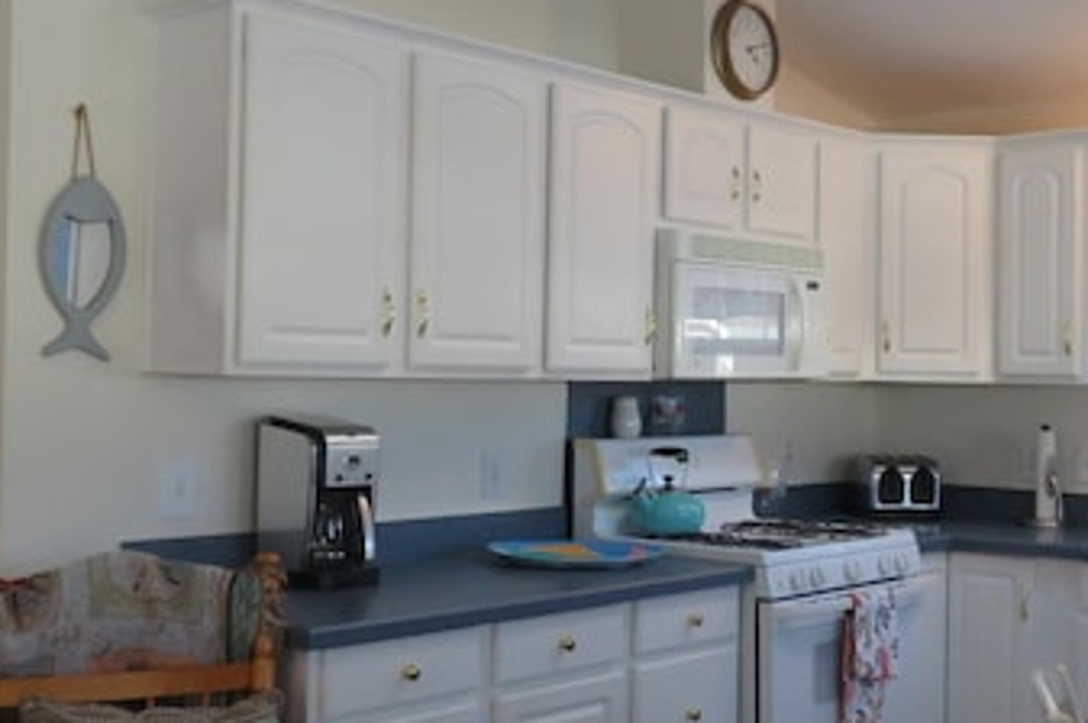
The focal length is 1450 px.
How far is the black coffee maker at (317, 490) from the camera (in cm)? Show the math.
Opposite edges: (316, 419), (316, 587)
Physical span ≈ 36.1 cm
Span in pixels = 587 - 419 = 168 px
Distance from the camera = focal length · physical span / span in pixels = 1450 · 36.1 / 168 = 311.6 cm
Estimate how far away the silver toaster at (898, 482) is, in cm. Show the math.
Opposite edges: (855, 486), (942, 486)
Physical span ≈ 29.5 cm
Span in pixels = 942 - 855 = 87 px
Distance from the camera = focal length · physical span / span in pixels = 1450 · 29.5 / 87 = 491.7 cm
